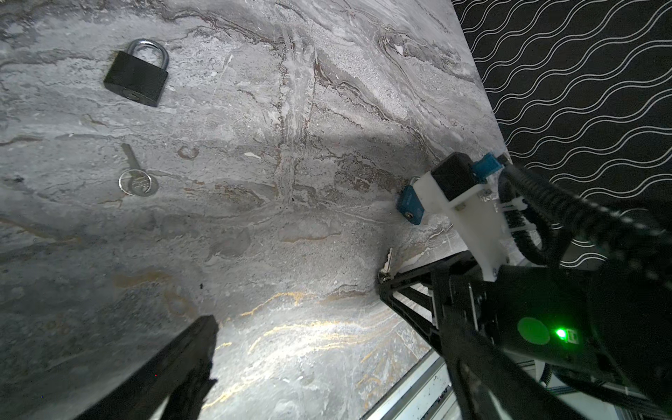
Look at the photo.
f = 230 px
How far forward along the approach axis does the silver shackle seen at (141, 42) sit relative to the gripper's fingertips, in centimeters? The silver shackle seen at (141, 42) is 16.3 cm ahead.
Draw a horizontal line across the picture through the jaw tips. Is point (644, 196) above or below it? Point (644, 196) appears above the jaw tips in the picture.
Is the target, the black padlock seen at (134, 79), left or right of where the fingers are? From what I can see, left.
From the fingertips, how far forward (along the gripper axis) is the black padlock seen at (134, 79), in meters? Around 0.131 m to go.
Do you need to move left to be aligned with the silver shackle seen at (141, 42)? yes
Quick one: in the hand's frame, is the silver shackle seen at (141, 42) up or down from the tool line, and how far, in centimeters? The gripper's vertical error to the silver shackle seen at (141, 42), expressed in its own frame, is 10.6 cm up.
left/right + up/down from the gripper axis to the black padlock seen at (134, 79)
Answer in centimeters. In the gripper's frame, pointing the fingers straight at the black padlock seen at (134, 79) calls for a shift of 14.2 cm left and 8.2 cm up.
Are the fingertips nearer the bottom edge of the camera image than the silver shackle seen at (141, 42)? Yes.
